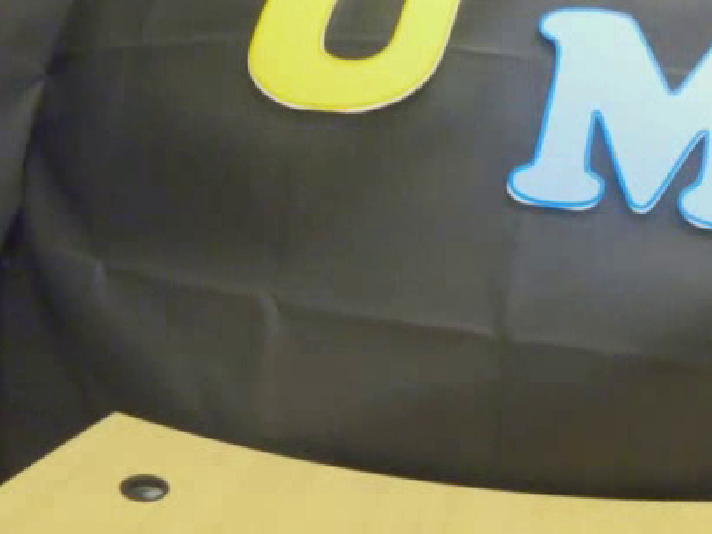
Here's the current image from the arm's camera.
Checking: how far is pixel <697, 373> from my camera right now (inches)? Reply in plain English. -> The distance between the lens and pixel <697, 373> is 26.4 in.
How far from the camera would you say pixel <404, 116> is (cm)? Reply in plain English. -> Pixel <404, 116> sits 79.0 cm from the camera.
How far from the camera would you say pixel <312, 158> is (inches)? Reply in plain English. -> Pixel <312, 158> is at a depth of 32.5 in.
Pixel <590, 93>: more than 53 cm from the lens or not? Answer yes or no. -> yes
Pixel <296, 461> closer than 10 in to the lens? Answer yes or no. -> no
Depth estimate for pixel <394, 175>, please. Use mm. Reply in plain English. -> The distance from the camera to pixel <394, 175> is 792 mm.
